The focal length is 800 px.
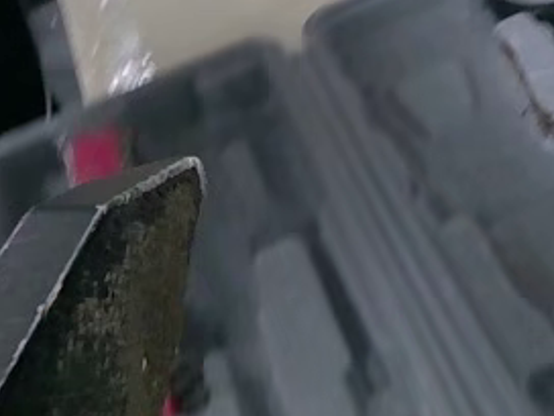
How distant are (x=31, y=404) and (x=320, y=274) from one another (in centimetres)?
17.7

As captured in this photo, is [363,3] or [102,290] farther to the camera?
[363,3]

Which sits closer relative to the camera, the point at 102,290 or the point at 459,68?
the point at 102,290

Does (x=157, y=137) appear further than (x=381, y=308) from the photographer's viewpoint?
Yes

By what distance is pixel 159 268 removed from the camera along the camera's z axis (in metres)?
0.09

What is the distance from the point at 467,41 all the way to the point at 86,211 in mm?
239

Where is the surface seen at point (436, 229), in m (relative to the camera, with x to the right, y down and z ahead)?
(0.047, 0.006, 0.233)

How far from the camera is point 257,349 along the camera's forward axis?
23.0 cm

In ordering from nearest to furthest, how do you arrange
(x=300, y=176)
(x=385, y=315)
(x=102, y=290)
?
(x=102, y=290), (x=385, y=315), (x=300, y=176)

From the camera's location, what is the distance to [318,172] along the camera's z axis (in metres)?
0.26

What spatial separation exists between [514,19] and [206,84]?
113 mm

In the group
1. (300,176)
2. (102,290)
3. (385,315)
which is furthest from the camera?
(300,176)

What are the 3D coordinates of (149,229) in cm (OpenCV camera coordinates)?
(-1.3, 0.2, 8.6)

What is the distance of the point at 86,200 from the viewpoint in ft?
0.26

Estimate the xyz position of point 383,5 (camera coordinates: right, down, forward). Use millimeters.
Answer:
(40, -78, 297)

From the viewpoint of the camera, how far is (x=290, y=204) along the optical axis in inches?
10.34

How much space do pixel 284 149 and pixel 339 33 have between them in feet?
0.17

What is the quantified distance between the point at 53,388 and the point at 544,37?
240 millimetres

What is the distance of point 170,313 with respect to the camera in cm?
9.1

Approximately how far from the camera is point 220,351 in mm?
230

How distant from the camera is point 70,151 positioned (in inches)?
11.11

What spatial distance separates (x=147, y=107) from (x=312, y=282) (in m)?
0.09

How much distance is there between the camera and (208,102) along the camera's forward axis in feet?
0.95
